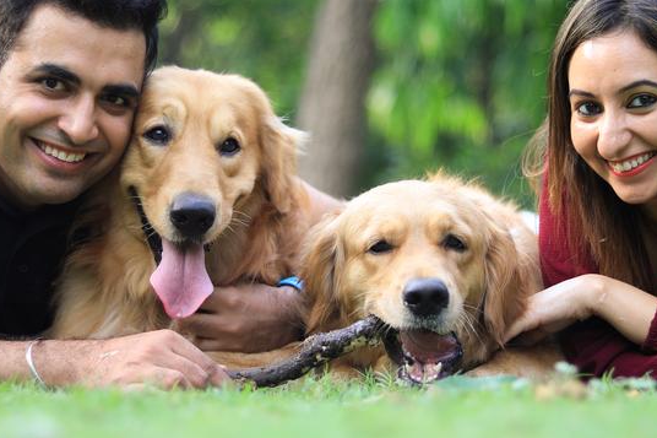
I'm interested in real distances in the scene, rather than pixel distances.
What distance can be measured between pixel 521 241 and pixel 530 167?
1.90ft

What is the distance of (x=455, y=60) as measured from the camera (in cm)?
1124

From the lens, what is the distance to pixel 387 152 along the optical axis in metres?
17.2

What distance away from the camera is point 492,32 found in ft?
34.3

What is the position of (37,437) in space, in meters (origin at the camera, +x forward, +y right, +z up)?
(2.27, -0.51, -0.38)

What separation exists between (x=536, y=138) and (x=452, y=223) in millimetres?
1058

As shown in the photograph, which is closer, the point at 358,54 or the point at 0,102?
the point at 0,102

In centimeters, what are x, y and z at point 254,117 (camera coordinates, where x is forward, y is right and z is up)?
(489, -28, 39)

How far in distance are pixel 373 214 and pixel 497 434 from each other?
2.33 m

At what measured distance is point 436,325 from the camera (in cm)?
449

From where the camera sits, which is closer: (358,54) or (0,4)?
(0,4)

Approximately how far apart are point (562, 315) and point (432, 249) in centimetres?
56

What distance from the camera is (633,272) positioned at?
5.03m

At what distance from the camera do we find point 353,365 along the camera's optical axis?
187 inches

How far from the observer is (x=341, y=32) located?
11924 mm

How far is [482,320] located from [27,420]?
2430mm

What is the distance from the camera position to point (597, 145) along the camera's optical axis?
182 inches

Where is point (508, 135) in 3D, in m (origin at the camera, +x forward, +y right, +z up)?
(15.66, 2.20, 1.02)

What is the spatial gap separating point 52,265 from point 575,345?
6.79 feet

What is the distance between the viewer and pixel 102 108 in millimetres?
4597

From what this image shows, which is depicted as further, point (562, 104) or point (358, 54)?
point (358, 54)
